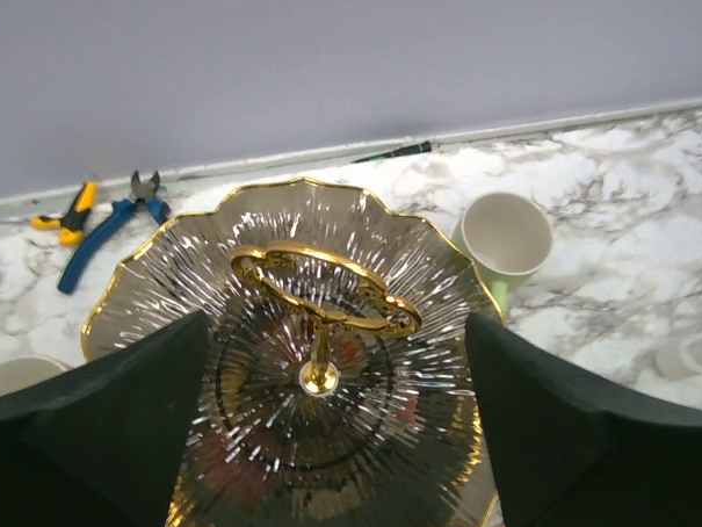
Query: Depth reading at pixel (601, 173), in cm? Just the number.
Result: 54.3
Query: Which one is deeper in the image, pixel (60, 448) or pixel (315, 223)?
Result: pixel (315, 223)
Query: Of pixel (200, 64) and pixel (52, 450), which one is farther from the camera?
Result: pixel (200, 64)
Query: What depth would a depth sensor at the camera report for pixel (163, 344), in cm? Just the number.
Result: 11.4
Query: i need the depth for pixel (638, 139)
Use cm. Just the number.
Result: 56.8
